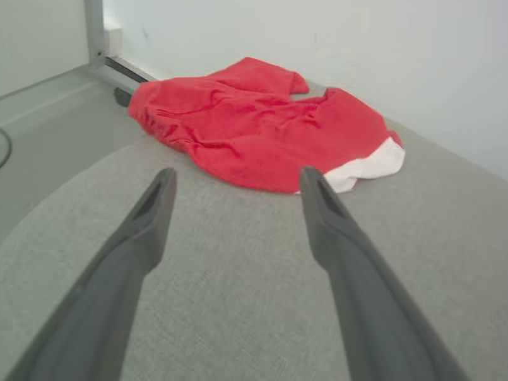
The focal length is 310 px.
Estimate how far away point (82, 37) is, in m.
0.823
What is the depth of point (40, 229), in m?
0.247
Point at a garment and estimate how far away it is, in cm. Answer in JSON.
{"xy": [260, 128], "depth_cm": 33.8}
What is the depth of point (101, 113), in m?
0.878
